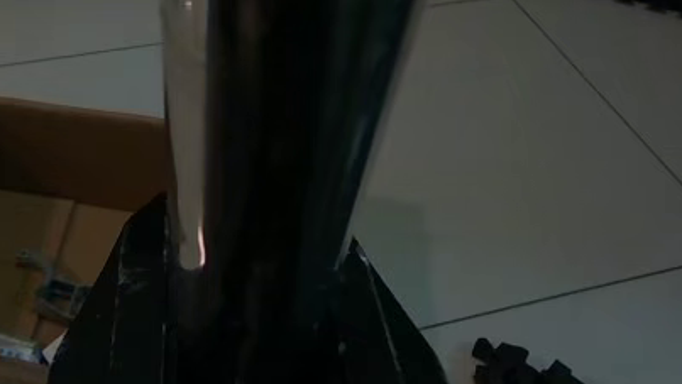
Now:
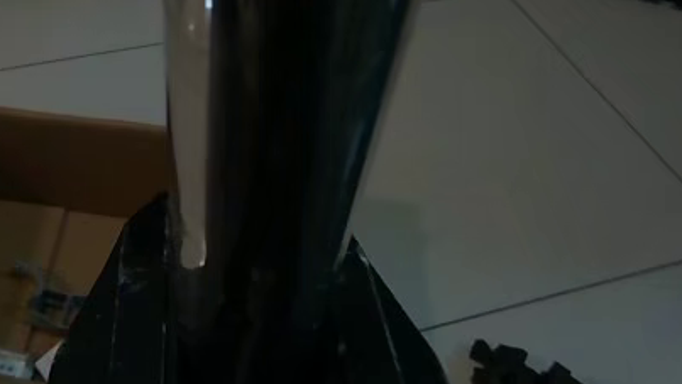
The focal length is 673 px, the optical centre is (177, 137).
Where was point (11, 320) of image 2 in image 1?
[18, 308]
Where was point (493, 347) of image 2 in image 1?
[495, 345]
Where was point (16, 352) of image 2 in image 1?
[23, 340]
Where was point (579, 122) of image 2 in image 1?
[583, 127]
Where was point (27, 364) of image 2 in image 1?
[34, 352]
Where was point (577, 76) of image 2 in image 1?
[582, 82]
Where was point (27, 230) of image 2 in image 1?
[36, 222]
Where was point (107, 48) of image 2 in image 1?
[116, 45]
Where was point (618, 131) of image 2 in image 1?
[621, 136]
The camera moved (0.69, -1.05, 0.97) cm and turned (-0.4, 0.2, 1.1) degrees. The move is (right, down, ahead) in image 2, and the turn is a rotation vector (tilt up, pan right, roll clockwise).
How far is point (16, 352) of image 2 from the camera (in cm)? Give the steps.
In image 1: (23, 340)
Lens distortion: small
Without the rotation = (23, 340) rotated by (0.4, -0.2, -1.1) degrees = (25, 338)
Parallax in y = 338 − 352 = -14 px
Pixels from centre = 338 − 137 = 201 px
Depth = (focal length × move down − pixels from centre × move ahead) ÷ parallax = (673 × (-1.05) − 201 × 0.97) ÷ (-14) = (-706.65 − 194.97) ÷ (-14) = -901.62 ÷ (-14) = 64.4 cm
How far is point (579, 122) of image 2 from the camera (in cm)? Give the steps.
In image 1: (583, 127)
Lens distortion: small
Without the rotation = (583, 127) rotated by (0.4, -0.2, -1.1) degrees = (580, 115)
Parallax in y = 115 − 122 = -7 px, too small to triangulate
Depth ≈ 87.2 cm
